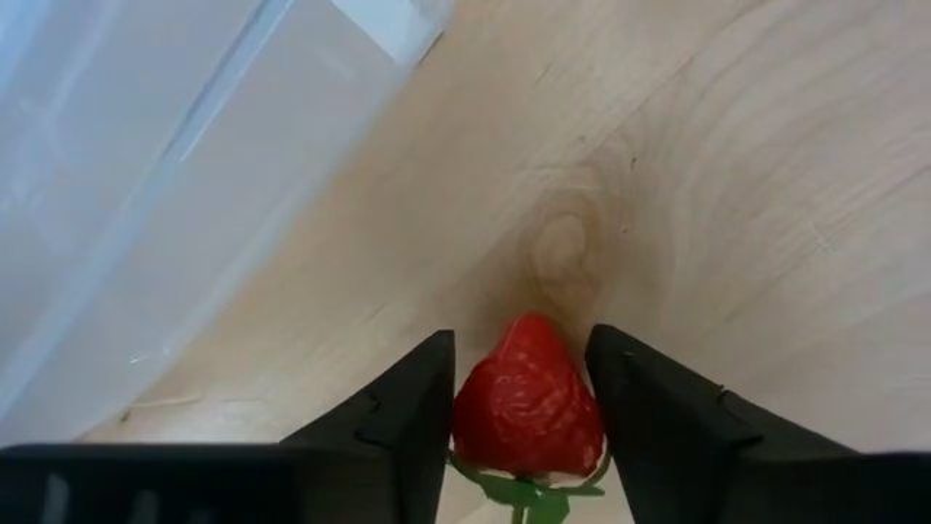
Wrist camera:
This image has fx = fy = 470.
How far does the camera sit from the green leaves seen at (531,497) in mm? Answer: I'd say 90 millimeters.
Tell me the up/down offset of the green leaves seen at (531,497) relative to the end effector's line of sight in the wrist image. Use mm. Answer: Jog 17 millimeters down.
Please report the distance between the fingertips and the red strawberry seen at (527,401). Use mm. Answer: 24 millimeters.
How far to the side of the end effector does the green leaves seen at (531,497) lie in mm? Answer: Should be 2 millimeters right.
